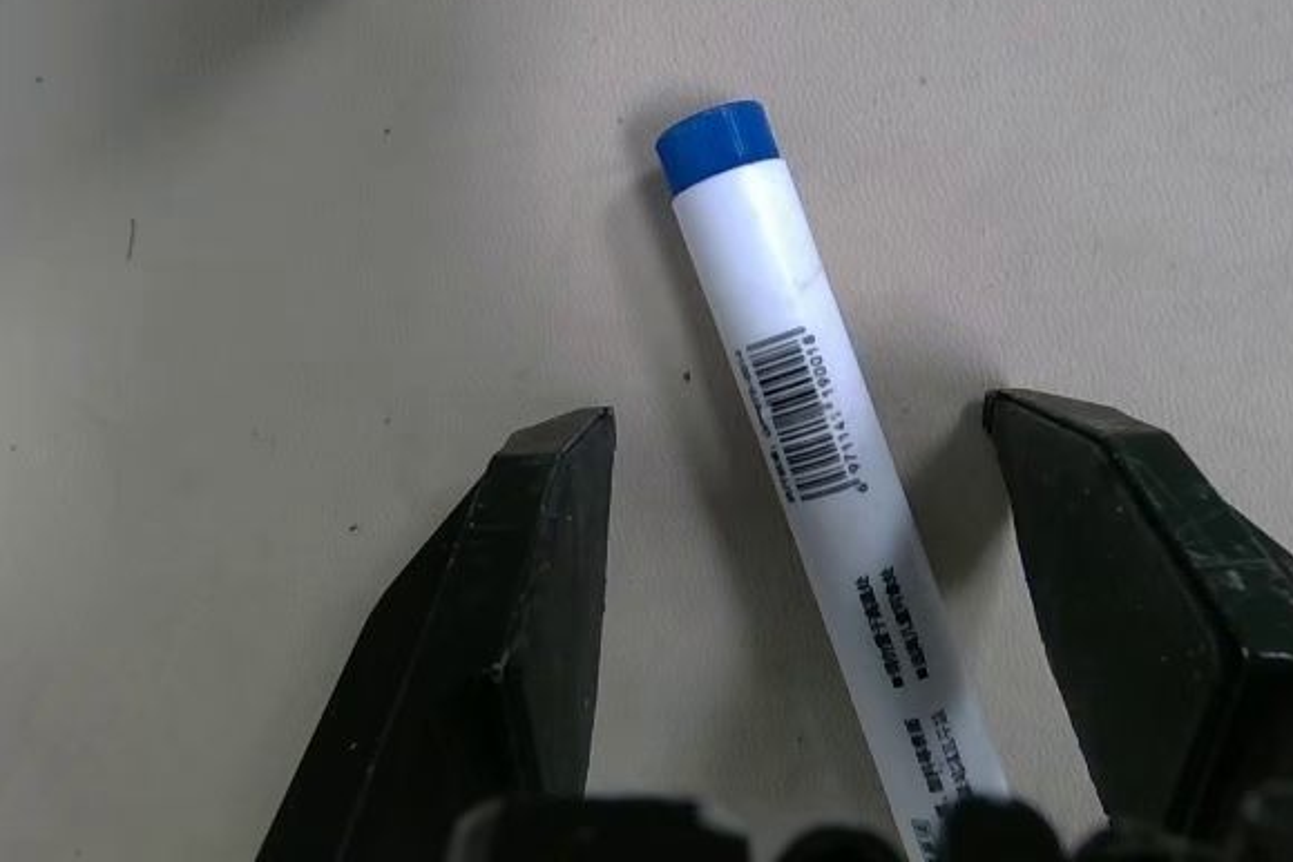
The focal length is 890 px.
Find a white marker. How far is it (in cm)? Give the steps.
Pixel: (793, 351)
Edge pixels: (781, 499), (892, 460)
Size in pixels = sqrt((892 - 781)**2 + (499 - 460)**2) = 118 px
Actual size ~ 1.3 cm
Depth = focal length * actual size / size in pixels = 890 * 1.3 / 118 = 9.8 cm
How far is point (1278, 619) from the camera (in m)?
0.063
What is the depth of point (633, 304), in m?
0.111
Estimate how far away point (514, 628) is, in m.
0.066
